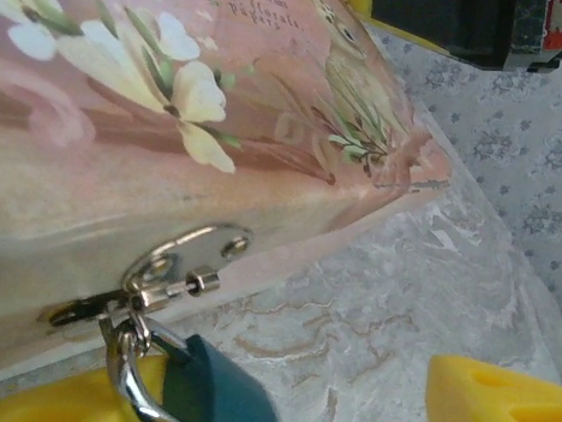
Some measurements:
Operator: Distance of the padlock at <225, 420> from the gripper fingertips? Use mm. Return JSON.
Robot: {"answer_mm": 22}
